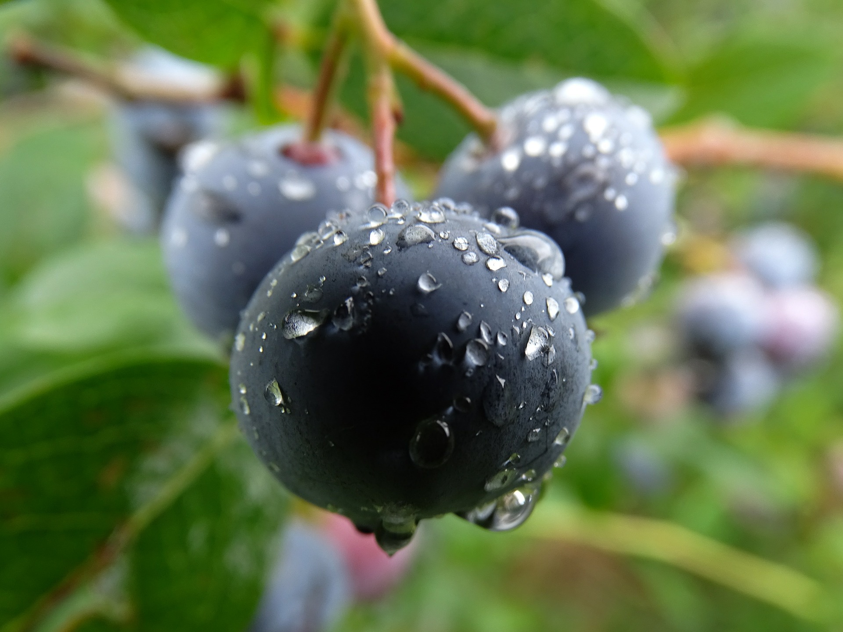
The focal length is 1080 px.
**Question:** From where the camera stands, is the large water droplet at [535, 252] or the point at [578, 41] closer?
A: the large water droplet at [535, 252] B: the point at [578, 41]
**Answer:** A: the large water droplet at [535, 252]

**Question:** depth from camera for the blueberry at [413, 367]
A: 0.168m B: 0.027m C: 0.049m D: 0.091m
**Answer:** C: 0.049m

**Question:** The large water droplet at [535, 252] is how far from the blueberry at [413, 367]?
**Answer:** 0.009m

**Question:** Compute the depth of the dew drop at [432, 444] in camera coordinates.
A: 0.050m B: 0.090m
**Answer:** A: 0.050m

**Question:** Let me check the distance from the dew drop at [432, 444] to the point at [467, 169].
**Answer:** 0.019m

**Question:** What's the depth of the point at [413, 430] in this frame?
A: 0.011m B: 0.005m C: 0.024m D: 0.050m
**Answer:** D: 0.050m

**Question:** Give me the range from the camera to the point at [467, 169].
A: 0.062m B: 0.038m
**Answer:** A: 0.062m

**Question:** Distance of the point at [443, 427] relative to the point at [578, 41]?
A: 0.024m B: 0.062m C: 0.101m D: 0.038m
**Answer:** D: 0.038m

